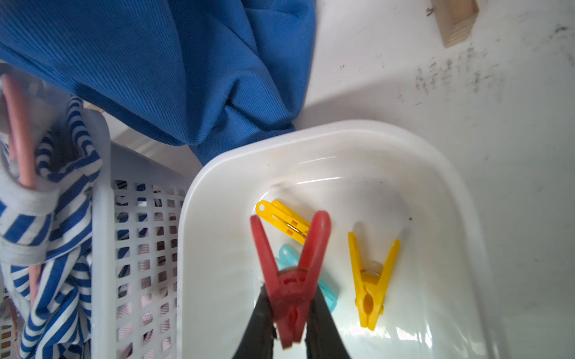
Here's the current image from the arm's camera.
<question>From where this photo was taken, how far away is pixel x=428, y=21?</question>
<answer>Roughly 14.2 cm</answer>
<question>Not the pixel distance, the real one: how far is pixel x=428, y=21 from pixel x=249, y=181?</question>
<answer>Roughly 16.8 cm</answer>
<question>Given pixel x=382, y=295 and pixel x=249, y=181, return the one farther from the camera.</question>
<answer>Pixel x=249, y=181</answer>
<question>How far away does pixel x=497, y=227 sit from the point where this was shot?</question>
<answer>Roughly 11.3 cm</answer>
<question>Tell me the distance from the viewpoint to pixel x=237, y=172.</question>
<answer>Roughly 13.9 cm</answer>
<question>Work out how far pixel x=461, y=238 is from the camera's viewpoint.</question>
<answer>Roughly 7.6 cm</answer>
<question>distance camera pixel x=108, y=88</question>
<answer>Roughly 10.5 cm</answer>
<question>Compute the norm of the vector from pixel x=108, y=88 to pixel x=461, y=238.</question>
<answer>Roughly 17.5 cm</answer>
